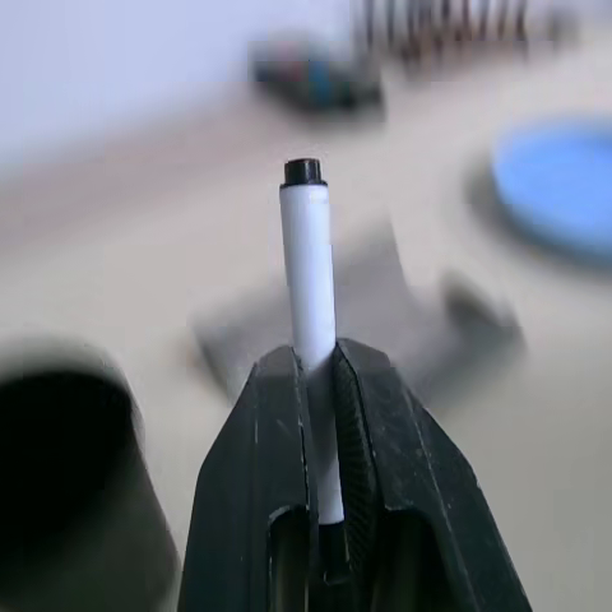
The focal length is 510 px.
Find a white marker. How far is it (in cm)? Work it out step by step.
Location: (307, 267)
Endpoints: (302, 159), (322, 525)
Size in pixels = √((322 − 302)² + (525 − 159)²) = 367 px
True size ≈ 6.7 cm
Depth = focal length × true size / size in pixels = 510 × 6.7 / 367 = 9.3 cm
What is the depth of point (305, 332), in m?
0.094
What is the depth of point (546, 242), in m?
0.365
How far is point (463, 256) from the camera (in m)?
0.362
